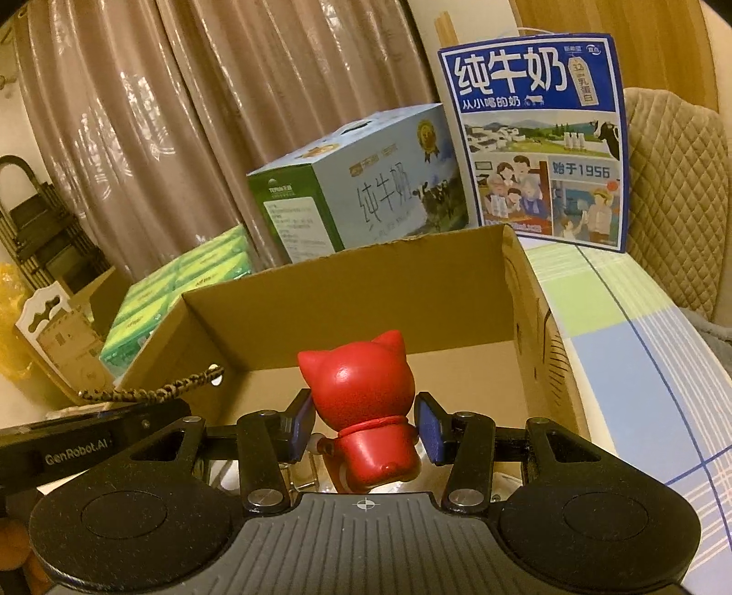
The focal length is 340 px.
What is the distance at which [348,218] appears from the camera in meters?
0.33

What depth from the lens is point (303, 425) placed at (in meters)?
0.11

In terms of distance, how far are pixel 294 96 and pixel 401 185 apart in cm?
100.4

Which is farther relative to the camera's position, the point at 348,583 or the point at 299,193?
the point at 299,193

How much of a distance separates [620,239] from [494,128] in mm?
215

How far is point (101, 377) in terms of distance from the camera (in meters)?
0.94

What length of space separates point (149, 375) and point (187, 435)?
0.830ft

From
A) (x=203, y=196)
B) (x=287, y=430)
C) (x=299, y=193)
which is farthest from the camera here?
(x=203, y=196)

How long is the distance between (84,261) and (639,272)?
2143mm

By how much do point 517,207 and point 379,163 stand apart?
0.21 m

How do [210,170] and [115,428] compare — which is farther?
[210,170]

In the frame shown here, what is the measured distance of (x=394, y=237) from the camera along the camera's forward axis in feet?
1.29

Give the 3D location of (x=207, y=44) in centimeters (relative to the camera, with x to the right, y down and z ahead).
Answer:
(-60.5, -104.6, 89.6)

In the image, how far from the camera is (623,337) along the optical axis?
268mm

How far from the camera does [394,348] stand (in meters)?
0.14

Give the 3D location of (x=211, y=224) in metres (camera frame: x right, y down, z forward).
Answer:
(-0.685, -0.410, 1.385)

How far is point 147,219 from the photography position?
1325mm

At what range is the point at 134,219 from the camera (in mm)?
1324

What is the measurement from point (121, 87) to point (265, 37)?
2.237ft

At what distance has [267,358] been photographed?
0.38m

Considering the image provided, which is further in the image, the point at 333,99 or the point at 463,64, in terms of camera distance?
the point at 333,99

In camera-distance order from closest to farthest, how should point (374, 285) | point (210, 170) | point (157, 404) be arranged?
point (157, 404), point (374, 285), point (210, 170)

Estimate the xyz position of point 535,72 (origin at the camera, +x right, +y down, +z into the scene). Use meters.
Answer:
(0.194, -0.277, 0.279)
